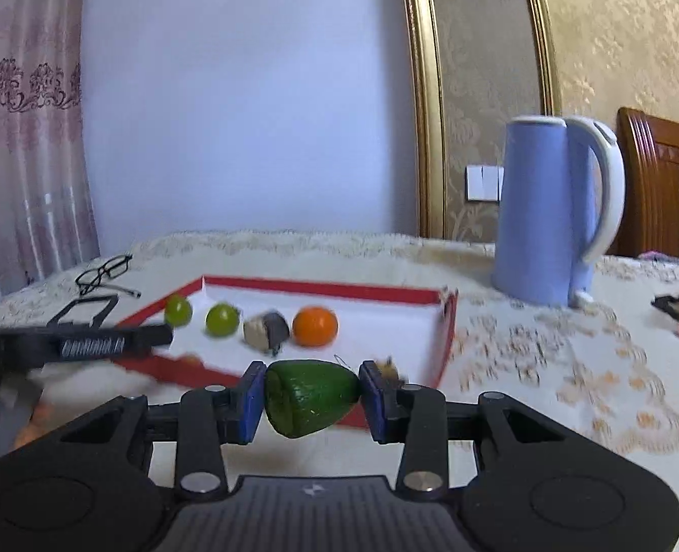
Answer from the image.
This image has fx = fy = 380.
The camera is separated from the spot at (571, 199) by 0.385 meters.
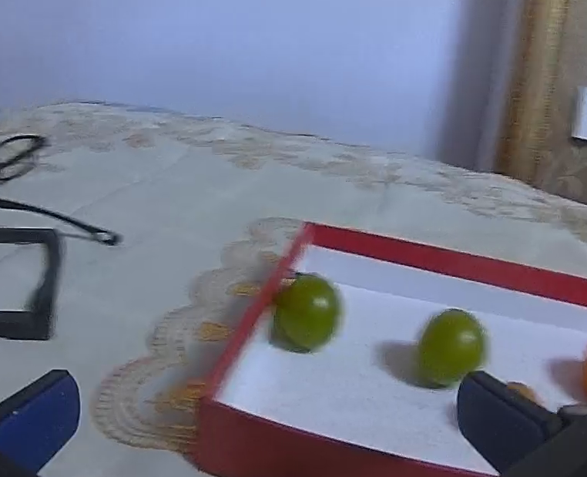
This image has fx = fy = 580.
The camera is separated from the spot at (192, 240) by 0.384 meters.
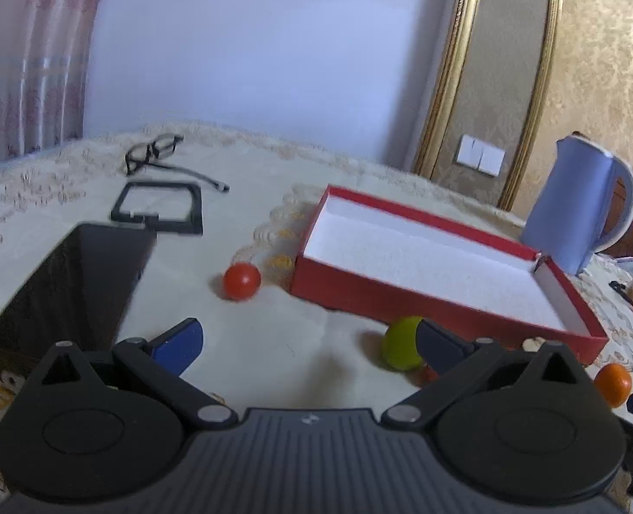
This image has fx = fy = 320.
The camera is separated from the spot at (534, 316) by 0.286 meters.
